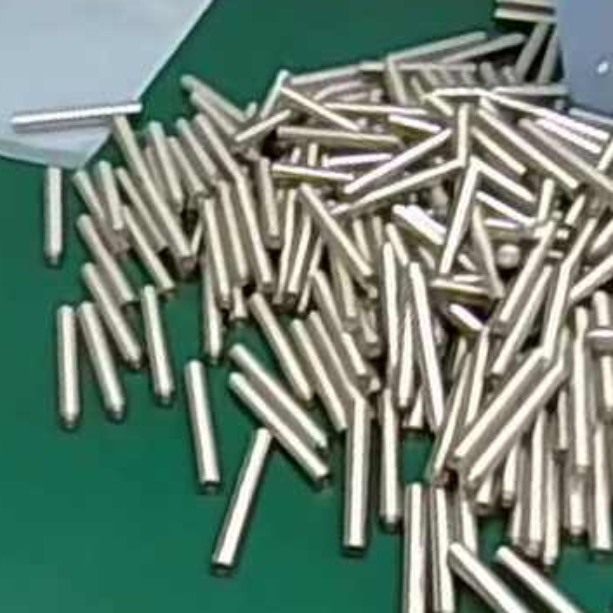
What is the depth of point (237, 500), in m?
0.446
